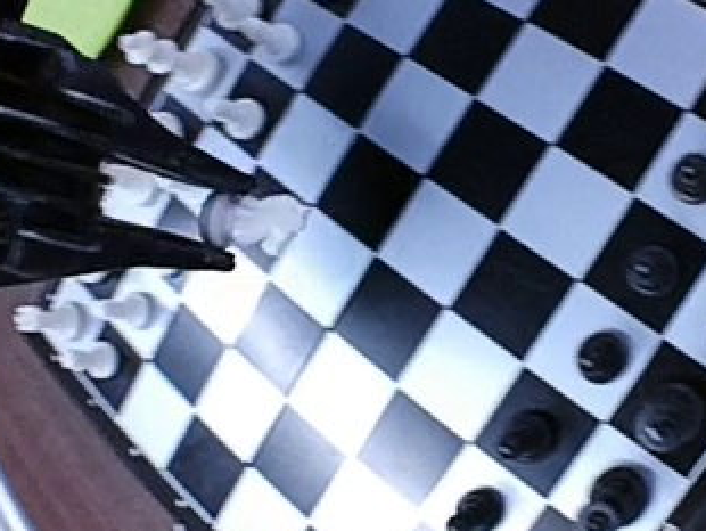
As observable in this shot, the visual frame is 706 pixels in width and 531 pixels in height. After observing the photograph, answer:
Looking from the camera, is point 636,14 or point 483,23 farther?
point 483,23

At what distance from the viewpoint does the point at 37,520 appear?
1.214 feet

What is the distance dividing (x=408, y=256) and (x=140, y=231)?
0.312 feet

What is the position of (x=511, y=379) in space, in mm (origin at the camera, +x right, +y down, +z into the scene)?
(49, 36, 240)

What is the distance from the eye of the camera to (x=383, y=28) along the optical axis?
0.274 metres

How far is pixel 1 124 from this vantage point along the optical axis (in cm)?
10.4

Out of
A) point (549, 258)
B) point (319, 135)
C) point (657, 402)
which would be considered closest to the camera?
point (657, 402)

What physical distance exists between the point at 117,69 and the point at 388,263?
190mm

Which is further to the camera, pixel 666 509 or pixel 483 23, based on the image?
pixel 483 23

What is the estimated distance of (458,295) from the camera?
250 mm

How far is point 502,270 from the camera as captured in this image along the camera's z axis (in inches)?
9.61

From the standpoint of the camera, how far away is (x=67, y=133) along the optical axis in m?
0.109

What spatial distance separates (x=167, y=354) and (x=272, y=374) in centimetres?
5.3

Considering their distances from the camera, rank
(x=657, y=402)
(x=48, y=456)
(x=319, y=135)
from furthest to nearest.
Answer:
1. (x=48, y=456)
2. (x=319, y=135)
3. (x=657, y=402)

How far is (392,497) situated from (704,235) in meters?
0.134

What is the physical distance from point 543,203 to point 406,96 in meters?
0.064

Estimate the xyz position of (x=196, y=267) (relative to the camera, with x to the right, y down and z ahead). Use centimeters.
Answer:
(-4.5, 0.1, 21.9)

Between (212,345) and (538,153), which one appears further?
(212,345)

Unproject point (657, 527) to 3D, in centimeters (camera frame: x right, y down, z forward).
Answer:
(8.9, 8.1, 21.3)

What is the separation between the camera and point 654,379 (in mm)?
218

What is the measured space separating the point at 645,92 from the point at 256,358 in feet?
0.548

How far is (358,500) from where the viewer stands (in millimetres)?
263

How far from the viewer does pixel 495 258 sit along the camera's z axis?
246 millimetres
